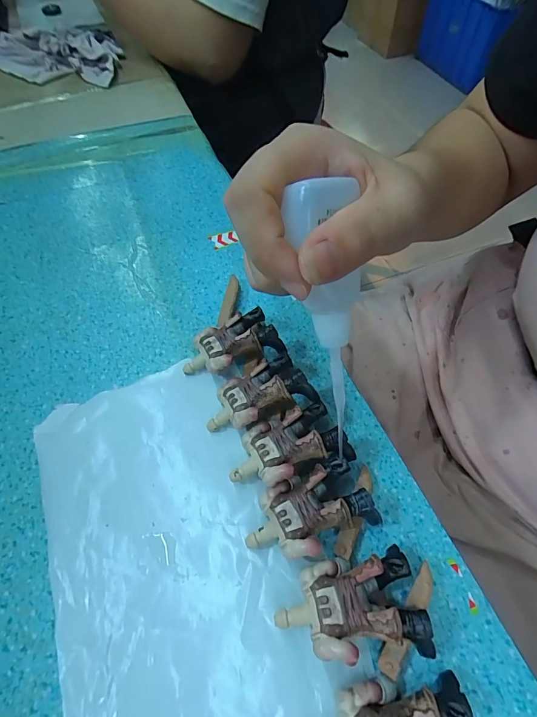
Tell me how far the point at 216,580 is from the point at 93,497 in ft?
0.25

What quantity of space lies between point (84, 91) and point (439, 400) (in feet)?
1.68

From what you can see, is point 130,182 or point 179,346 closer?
point 179,346

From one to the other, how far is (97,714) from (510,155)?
0.41 metres

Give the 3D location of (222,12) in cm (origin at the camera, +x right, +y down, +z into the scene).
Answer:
(-4.8, -35.7, 38.1)

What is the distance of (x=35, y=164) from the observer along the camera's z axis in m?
0.34

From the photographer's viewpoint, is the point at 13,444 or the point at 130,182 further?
the point at 130,182

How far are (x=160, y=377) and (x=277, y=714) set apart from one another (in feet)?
0.55

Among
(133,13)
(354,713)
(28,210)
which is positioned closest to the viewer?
(354,713)

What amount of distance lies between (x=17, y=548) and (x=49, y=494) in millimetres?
26

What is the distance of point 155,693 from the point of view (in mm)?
147

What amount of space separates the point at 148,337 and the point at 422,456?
11.04 inches

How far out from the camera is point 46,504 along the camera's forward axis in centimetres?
18.7

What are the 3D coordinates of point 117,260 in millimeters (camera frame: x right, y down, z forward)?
(-115, -75, 282)

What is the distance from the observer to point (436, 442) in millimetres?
368

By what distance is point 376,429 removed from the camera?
211mm

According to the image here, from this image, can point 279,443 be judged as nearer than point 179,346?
Yes

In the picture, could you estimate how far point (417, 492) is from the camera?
0.19 meters

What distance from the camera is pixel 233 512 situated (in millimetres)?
185

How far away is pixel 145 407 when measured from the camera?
216 mm

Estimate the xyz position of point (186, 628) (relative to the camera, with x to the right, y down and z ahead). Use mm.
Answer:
(-35, 117, 160)

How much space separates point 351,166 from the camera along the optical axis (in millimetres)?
145

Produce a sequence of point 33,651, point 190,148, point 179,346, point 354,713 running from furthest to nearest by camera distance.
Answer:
1. point 190,148
2. point 179,346
3. point 33,651
4. point 354,713
